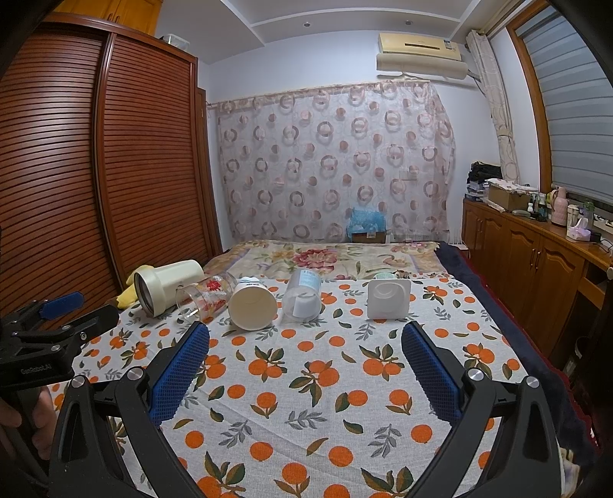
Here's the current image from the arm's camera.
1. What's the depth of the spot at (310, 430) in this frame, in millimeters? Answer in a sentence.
Relative to the camera, the spot at (310, 430) sits at a depth of 175 mm.
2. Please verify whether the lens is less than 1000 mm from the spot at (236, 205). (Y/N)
N
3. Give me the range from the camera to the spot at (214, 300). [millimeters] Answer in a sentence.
Seen from the camera, the spot at (214, 300) lies at a depth of 359 mm.
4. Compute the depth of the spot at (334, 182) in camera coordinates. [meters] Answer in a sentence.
The camera sees the spot at (334, 182) at a depth of 2.107 m.
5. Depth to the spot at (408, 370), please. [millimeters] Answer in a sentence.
Seen from the camera, the spot at (408, 370) lies at a depth of 229 mm.
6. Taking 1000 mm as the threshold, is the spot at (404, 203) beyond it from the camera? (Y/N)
Y
